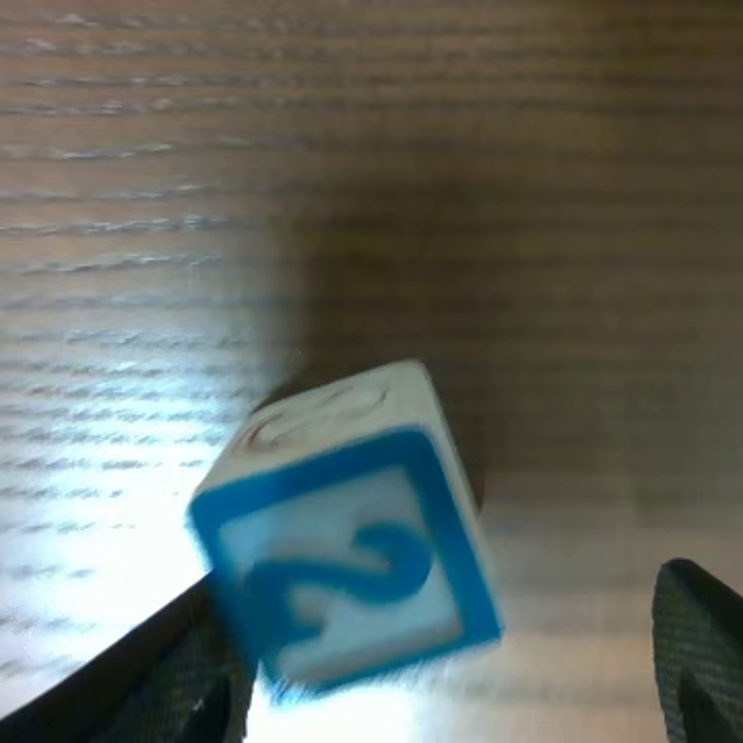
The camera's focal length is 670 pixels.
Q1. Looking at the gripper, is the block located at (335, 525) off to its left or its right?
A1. left

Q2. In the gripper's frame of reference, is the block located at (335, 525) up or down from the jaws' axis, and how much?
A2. up 2.4 cm

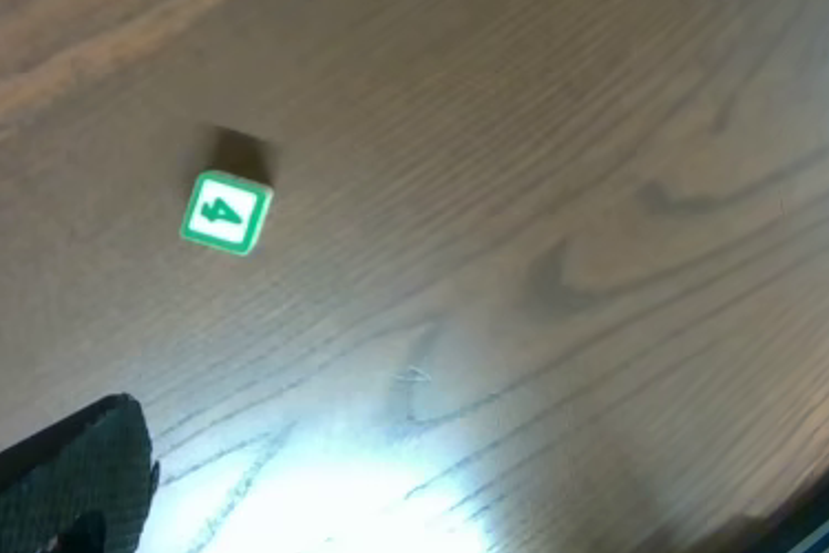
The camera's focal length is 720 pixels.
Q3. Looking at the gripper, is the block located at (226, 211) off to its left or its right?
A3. left

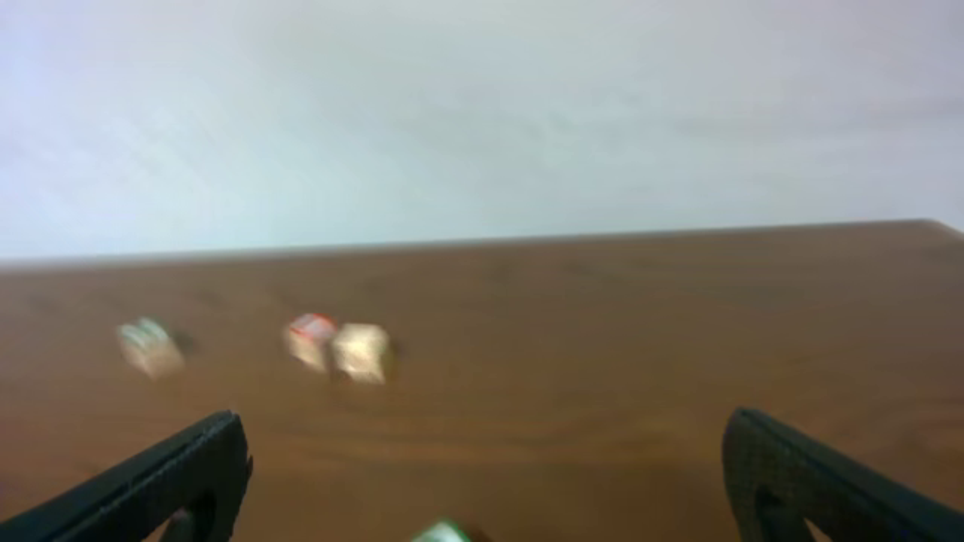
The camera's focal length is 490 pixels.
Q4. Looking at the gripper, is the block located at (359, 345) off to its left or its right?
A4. left

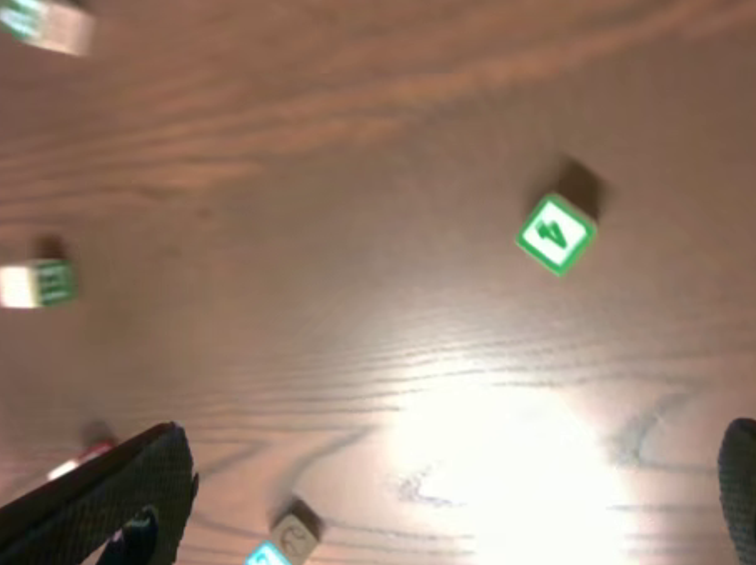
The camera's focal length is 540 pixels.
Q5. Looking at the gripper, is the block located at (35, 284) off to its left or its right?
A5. left

